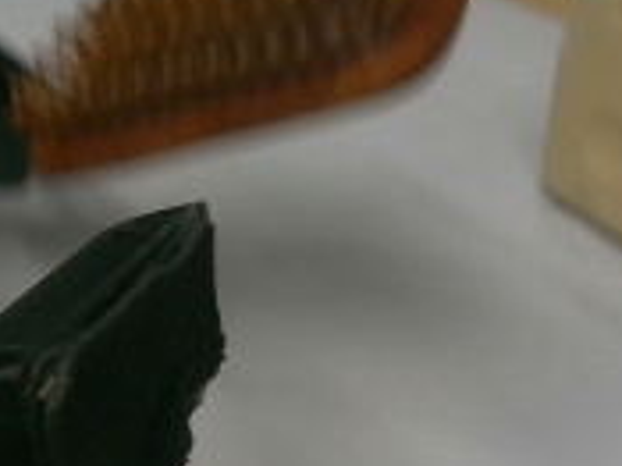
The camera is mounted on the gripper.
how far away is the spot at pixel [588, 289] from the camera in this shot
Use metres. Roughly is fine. I'd say 0.30 m.
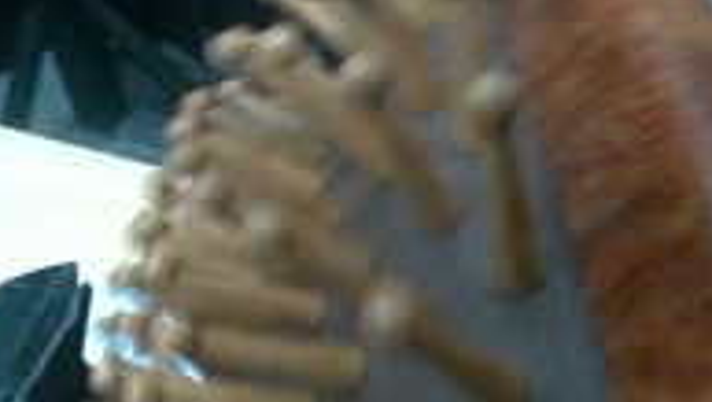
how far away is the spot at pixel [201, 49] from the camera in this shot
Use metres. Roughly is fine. I'd say 1.47 m.
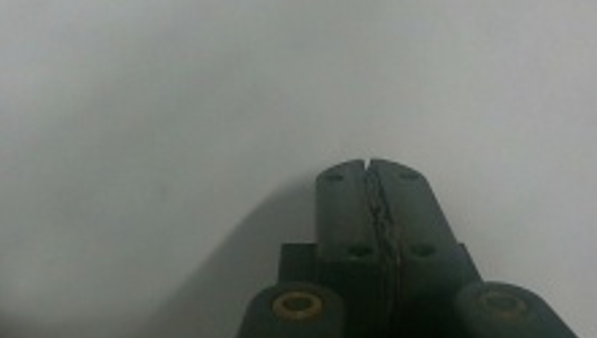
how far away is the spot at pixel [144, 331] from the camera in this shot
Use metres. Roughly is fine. I'd say 0.11 m.
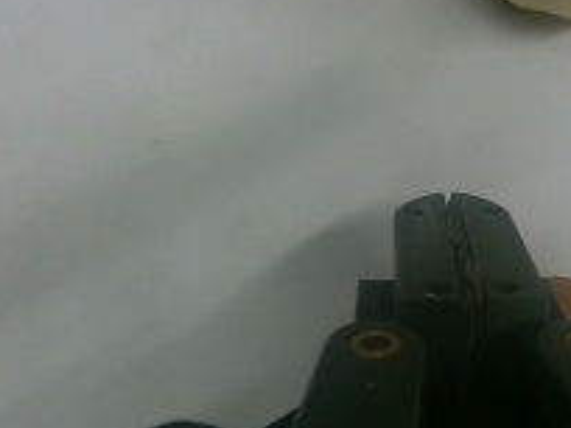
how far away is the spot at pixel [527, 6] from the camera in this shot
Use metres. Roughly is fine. I'd say 0.12 m.
